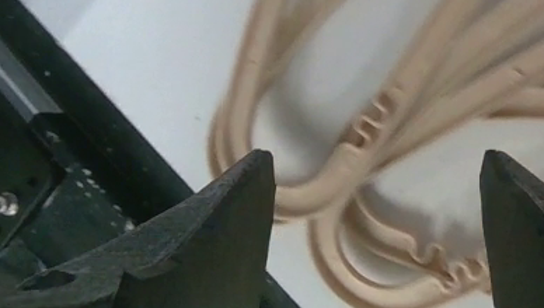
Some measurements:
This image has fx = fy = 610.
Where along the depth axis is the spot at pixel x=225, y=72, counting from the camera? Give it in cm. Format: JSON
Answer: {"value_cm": 34.2}
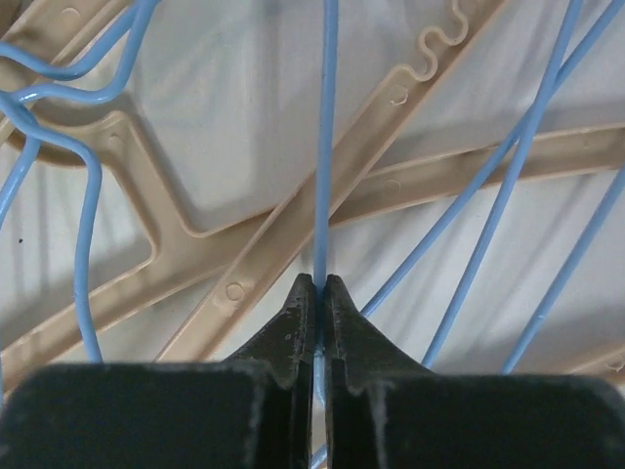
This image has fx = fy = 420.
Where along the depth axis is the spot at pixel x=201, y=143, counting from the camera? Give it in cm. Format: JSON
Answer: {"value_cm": 15.4}
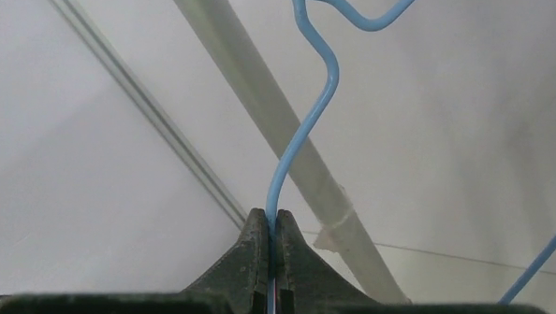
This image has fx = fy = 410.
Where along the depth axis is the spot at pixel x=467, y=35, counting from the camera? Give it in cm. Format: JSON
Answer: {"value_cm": 36.0}
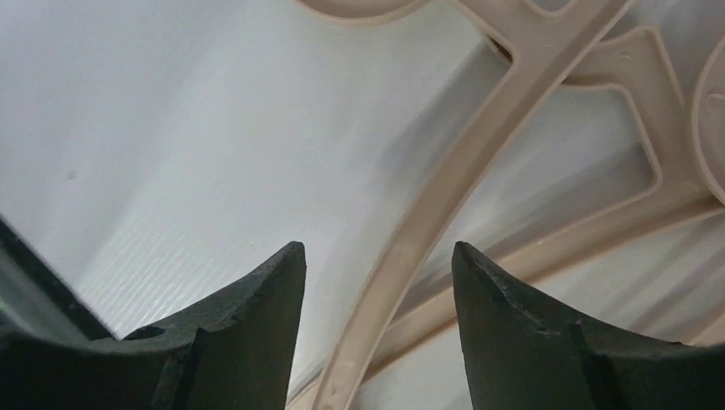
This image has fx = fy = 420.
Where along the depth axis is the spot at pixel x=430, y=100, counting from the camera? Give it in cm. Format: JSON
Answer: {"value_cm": 16.0}
